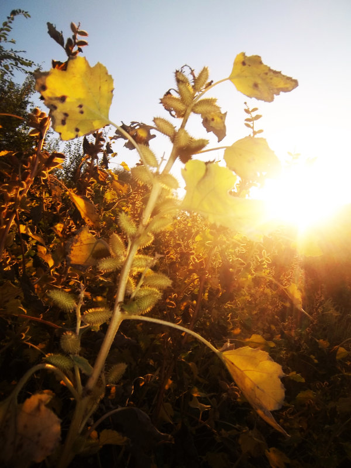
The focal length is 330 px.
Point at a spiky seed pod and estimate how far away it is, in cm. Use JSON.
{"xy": [143, 300], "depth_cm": 19.7}
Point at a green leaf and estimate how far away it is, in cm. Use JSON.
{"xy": [220, 199], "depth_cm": 18.7}
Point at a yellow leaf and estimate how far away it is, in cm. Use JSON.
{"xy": [257, 380], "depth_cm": 22.0}
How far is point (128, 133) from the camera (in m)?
0.252
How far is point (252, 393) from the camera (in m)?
0.219
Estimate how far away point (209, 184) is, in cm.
18.6
